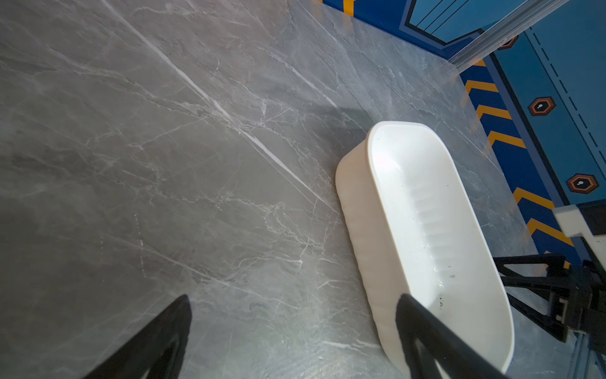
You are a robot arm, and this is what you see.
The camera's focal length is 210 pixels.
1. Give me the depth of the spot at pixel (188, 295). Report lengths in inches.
I'd say 5.9 in.
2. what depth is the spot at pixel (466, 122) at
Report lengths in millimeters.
About 539 mm from the camera.
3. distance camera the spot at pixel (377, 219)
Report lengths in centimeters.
I'd say 19.0 cm.
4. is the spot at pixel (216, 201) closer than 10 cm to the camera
No.
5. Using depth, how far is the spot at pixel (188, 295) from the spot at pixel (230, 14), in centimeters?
~27.7 cm
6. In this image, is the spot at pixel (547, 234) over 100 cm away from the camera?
No.
